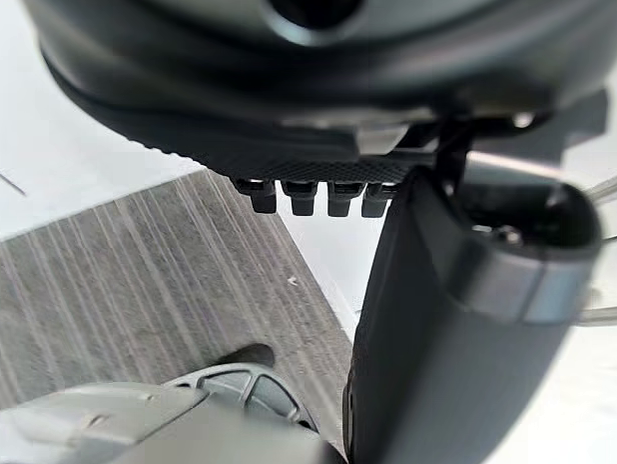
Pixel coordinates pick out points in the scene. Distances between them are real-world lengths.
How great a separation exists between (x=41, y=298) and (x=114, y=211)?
195mm

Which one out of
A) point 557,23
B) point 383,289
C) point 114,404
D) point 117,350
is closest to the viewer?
point 557,23

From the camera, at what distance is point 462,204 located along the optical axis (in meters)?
0.054

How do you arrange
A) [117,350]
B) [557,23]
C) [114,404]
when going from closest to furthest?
[557,23]
[114,404]
[117,350]

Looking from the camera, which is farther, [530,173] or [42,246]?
[42,246]

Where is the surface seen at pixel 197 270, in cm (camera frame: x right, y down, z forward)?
(-22.4, 7.8, 60.9)

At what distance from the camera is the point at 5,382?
493 mm

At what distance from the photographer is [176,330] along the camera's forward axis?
56.8 centimetres

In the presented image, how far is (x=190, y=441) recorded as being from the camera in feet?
0.391

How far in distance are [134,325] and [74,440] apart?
50.8 centimetres

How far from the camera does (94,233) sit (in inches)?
23.31

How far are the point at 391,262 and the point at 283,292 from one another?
1.933 feet

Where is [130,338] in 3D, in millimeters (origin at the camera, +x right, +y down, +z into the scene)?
(-324, 194, 549)

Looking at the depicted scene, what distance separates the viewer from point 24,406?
0.469ft

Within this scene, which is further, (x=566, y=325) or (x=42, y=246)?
(x=42, y=246)

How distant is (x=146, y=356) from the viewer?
54.5cm

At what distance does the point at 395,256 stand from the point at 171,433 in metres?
0.127

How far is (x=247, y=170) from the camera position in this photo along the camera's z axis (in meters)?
0.081

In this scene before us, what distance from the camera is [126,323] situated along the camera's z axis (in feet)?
1.820

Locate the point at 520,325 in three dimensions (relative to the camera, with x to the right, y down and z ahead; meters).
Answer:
(0.032, 0.014, 0.044)

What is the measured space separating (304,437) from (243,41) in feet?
0.502

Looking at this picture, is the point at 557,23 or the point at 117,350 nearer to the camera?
the point at 557,23

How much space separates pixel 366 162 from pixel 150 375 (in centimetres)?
61.9
